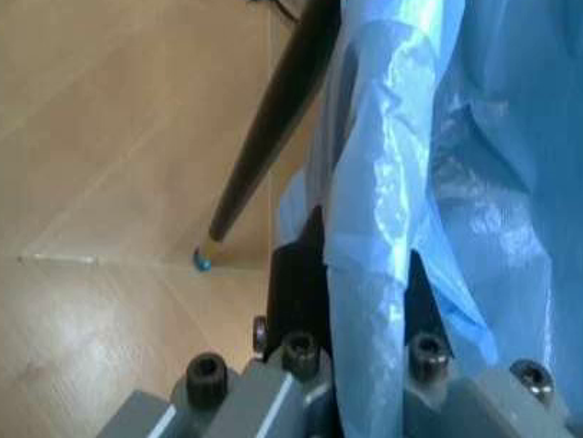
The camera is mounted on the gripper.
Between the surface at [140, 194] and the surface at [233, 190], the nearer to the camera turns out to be the surface at [233, 190].
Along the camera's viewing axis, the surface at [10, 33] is eighty-one centimetres out.
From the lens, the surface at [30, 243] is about seventy-five centimetres away.
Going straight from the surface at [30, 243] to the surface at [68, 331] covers twelve centimetres.
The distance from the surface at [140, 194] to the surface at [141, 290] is thirteen centimetres.
